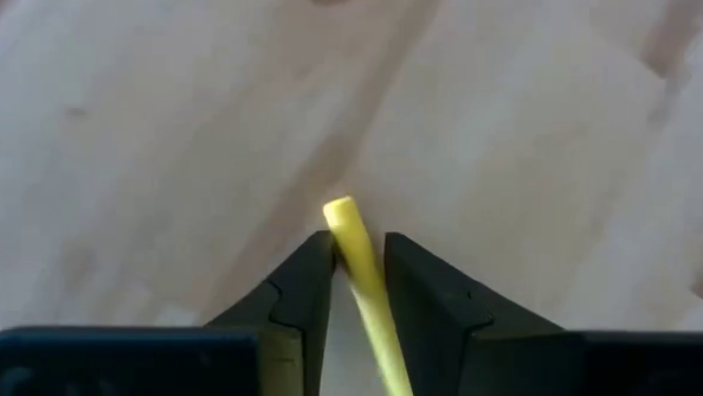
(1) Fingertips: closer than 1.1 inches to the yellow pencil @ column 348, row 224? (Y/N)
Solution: Y.
